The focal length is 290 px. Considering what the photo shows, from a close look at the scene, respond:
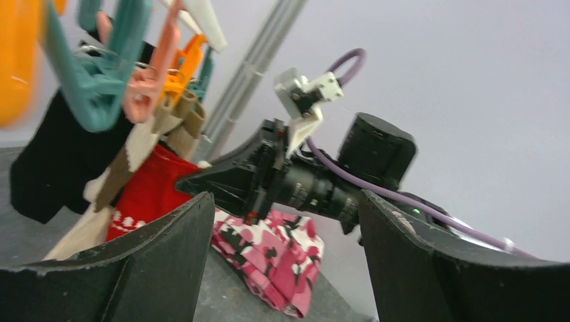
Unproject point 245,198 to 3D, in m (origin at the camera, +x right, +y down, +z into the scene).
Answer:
(-0.047, 0.039, 0.311)

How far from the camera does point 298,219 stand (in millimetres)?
801

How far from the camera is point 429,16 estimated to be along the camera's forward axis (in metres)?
0.603

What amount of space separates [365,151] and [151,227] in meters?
0.232

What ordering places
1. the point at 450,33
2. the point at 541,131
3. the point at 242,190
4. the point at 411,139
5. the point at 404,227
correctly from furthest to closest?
1. the point at 450,33
2. the point at 541,131
3. the point at 242,190
4. the point at 411,139
5. the point at 404,227

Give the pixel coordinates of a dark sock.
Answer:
[60,168]

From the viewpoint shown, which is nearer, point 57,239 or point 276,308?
point 57,239

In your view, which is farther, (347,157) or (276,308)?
(276,308)

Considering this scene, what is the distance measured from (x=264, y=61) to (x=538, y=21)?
504mm

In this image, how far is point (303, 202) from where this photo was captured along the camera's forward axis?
30.3cm

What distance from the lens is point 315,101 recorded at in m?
0.253

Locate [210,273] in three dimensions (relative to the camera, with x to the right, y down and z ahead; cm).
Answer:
(-15.5, 21.9, 56.8)

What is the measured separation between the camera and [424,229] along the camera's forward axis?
0.094 metres

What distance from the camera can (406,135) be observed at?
11.46 inches

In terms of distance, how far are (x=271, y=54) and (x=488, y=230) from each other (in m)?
0.560

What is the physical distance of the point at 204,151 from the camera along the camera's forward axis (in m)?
0.575

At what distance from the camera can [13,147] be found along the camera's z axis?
51.9cm

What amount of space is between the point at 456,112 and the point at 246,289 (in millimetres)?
568
